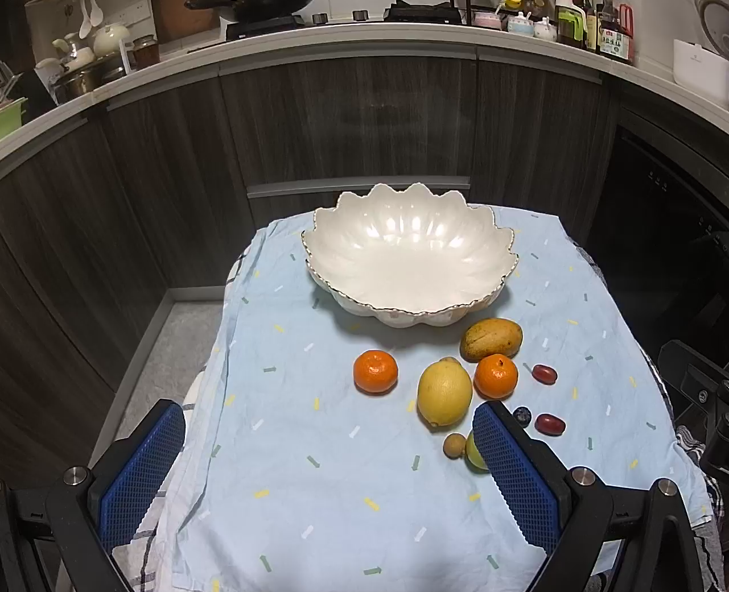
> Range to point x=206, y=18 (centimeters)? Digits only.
87.3
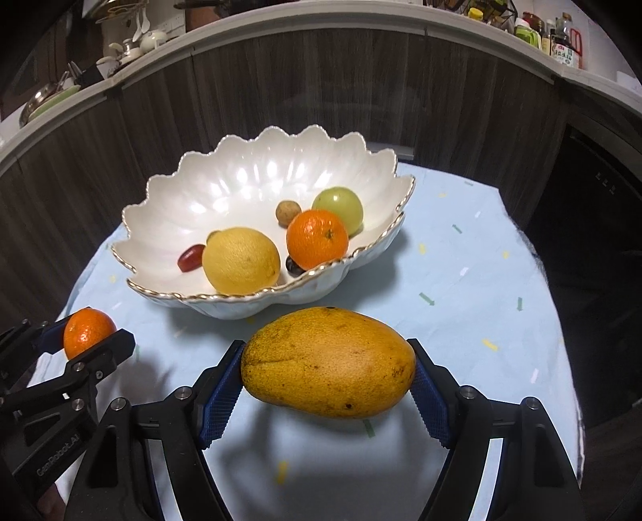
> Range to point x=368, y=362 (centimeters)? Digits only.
8.5
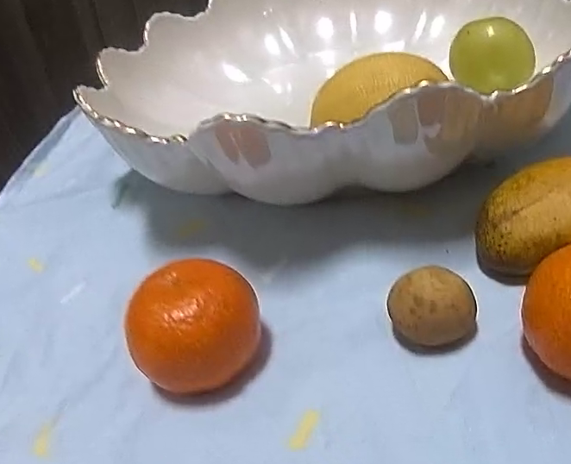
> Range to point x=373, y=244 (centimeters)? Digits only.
20.7
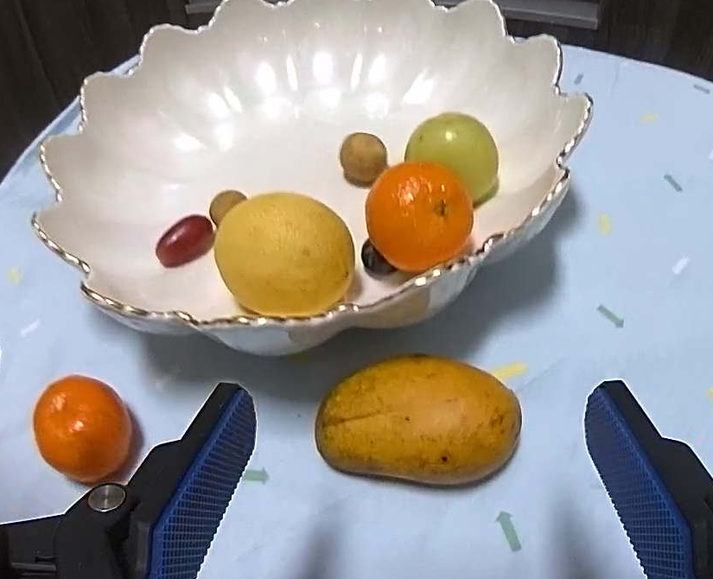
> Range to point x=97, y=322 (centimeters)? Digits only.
25.6
